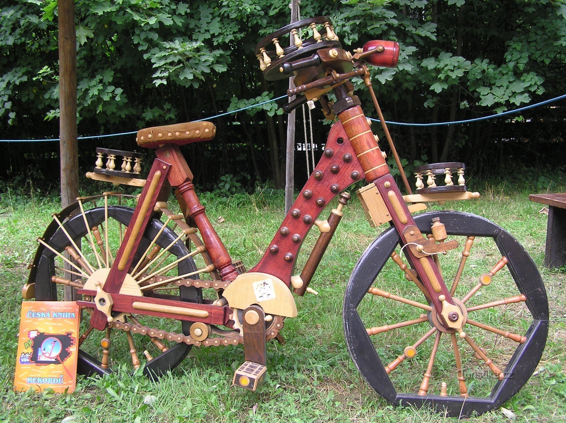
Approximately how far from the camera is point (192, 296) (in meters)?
2.21

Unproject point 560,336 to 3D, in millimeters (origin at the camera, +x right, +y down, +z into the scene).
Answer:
(1660, 747, 2621)

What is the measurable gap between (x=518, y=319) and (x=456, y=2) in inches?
133

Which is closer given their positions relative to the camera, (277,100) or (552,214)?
(552,214)

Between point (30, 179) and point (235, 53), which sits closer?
point (235, 53)

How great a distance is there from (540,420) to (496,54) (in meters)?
5.62

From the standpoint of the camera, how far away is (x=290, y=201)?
3367 mm

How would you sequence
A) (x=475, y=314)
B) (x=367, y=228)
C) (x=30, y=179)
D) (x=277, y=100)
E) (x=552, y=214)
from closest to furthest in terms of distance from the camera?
(x=475, y=314), (x=552, y=214), (x=367, y=228), (x=277, y=100), (x=30, y=179)

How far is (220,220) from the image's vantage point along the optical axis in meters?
4.88

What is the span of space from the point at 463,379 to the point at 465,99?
15.5 ft

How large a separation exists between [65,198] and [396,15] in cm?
373

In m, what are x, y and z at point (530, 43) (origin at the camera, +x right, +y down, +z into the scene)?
(2.81, -1.91, 4.98)

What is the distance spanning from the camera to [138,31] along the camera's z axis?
4488mm

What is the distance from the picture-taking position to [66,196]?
273 cm

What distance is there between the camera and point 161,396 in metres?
2.10

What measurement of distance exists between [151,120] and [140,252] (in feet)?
12.8

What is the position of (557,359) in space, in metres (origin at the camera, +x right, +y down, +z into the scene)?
(1.50, 0.81, 2.40)

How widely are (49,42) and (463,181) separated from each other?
5506 millimetres

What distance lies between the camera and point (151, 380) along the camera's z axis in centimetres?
224

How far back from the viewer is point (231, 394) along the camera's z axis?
211 cm

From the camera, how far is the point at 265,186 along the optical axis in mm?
6008

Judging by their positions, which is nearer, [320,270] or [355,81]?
[320,270]

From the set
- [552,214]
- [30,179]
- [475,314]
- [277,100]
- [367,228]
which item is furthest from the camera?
[30,179]
